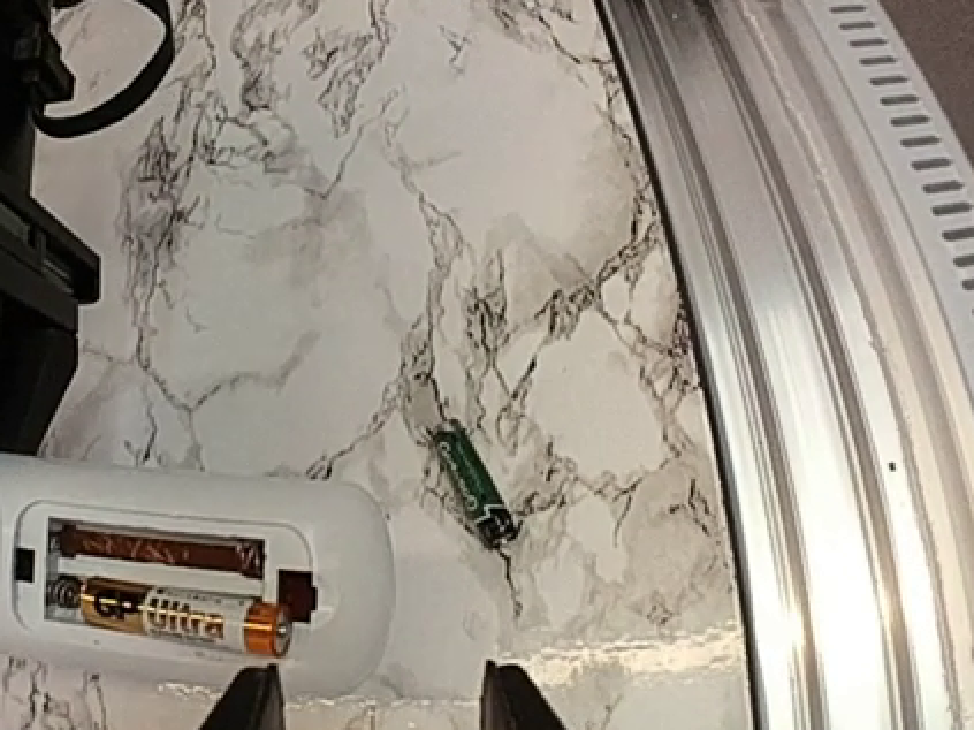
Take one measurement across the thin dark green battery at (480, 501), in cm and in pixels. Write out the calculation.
Real span ~ 4.1 cm
Edge pixels: (440, 426), (503, 542)
Span in the image = sqrt((503 - 440)**2 + (542 - 426)**2) = 132 px
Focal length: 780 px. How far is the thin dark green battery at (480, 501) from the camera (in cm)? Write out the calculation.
Depth = focal length * real span / span in the image = 780 * 4.1 / 132 = 24.2 cm
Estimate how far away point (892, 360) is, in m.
0.213
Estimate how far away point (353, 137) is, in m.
0.322
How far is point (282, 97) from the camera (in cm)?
34.6
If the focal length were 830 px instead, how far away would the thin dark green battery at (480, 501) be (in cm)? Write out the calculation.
Depth = focal length * real span / span in the image = 830 * 4.1 / 132 = 25.8 cm
